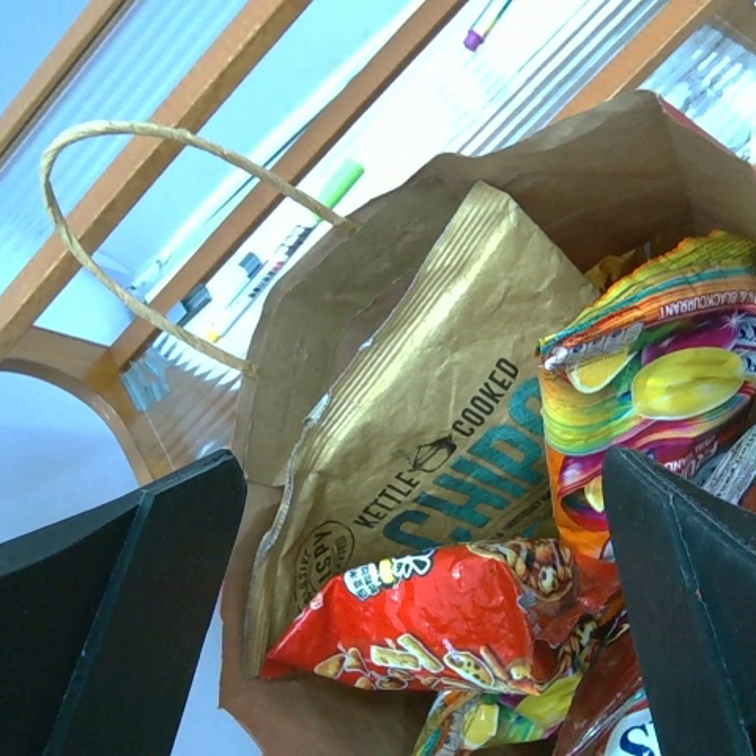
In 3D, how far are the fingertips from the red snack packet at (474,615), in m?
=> 0.095 m
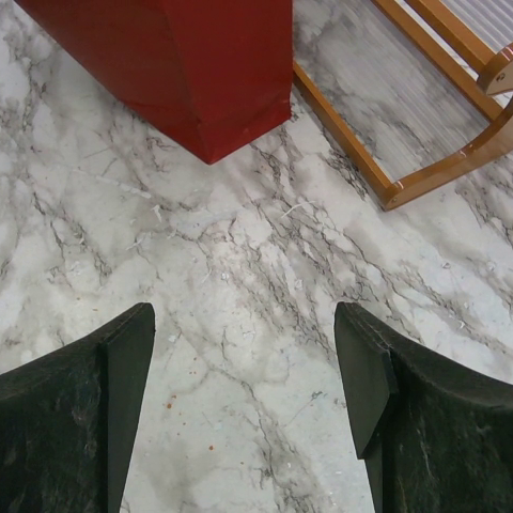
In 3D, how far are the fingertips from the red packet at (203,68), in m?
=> 0.275 m
